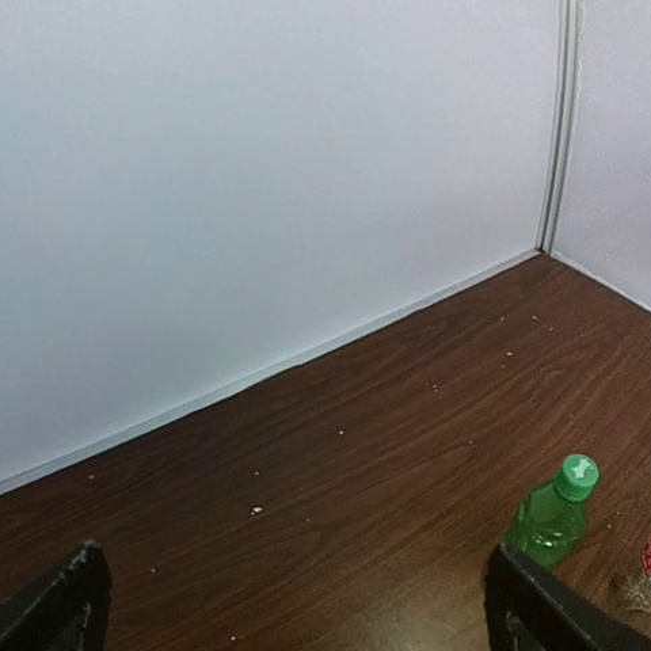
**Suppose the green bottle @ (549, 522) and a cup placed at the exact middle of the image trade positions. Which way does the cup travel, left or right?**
Right

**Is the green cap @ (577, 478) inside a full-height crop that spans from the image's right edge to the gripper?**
Yes

